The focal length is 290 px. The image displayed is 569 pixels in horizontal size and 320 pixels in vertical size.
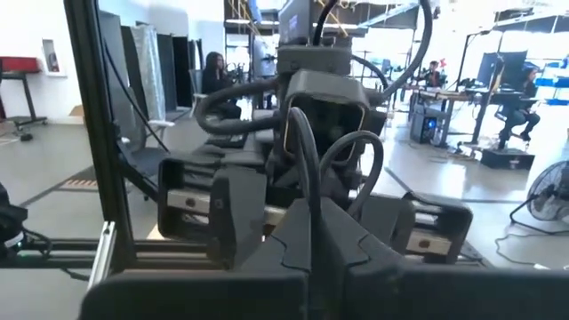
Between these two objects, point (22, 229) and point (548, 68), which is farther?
point (548, 68)

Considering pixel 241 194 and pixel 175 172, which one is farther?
pixel 175 172

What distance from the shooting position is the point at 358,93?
16.4 cm

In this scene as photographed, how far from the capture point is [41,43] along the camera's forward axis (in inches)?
181.18

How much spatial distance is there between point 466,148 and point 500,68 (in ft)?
3.86

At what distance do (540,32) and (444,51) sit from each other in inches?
47.58

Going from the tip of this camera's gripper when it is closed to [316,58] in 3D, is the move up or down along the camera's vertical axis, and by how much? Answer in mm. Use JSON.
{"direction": "up", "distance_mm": 97}

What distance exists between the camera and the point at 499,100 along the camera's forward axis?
387.9 centimetres

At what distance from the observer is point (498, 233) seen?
7.589 ft

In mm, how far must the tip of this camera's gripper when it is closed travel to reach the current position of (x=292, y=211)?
19

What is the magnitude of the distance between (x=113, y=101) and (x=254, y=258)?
21.75 inches

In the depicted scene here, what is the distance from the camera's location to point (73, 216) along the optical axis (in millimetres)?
2378

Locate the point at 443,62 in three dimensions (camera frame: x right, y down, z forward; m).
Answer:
(2.727, -1.678, 4.836)

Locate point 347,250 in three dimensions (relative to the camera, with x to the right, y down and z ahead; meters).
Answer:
(0.015, 0.021, 0.067)

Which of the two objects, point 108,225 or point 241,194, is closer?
point 241,194

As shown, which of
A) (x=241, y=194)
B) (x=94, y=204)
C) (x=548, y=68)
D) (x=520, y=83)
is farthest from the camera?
(x=548, y=68)

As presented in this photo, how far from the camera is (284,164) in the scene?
178mm

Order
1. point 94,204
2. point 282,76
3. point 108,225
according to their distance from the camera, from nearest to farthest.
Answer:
point 282,76 < point 108,225 < point 94,204

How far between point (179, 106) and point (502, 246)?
520.6cm

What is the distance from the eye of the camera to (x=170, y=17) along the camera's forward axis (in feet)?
16.47

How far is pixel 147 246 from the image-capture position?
608 millimetres

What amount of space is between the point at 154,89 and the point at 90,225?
2.98 metres

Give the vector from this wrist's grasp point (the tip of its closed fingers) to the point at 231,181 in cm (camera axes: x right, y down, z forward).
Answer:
(-3.7, -0.8, 4.5)

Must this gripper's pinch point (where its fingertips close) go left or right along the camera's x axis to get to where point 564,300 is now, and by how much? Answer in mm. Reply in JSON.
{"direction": "right", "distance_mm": 24}

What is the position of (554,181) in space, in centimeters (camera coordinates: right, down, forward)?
(224.5, 16.2, 235.5)

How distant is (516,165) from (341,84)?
4672 mm

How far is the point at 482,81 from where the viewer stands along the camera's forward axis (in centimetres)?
401.4
